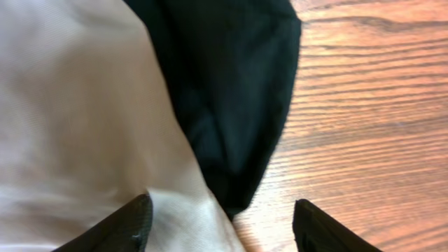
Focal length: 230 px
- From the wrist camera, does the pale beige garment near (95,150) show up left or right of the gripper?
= left
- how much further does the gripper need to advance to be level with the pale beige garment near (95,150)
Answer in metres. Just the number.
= 0.040
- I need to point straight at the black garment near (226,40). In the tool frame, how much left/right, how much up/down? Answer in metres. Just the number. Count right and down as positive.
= 0.001, -0.060
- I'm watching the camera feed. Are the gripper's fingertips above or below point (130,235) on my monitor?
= above
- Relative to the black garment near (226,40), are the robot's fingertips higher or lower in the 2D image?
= lower
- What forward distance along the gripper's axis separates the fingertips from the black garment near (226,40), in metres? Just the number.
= 0.058
